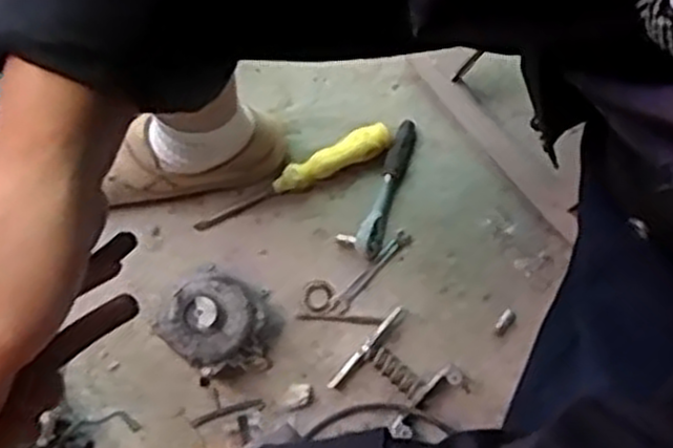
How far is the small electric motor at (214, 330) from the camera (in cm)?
76.0
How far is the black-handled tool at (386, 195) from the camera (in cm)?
83.4
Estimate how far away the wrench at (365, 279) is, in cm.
81.4
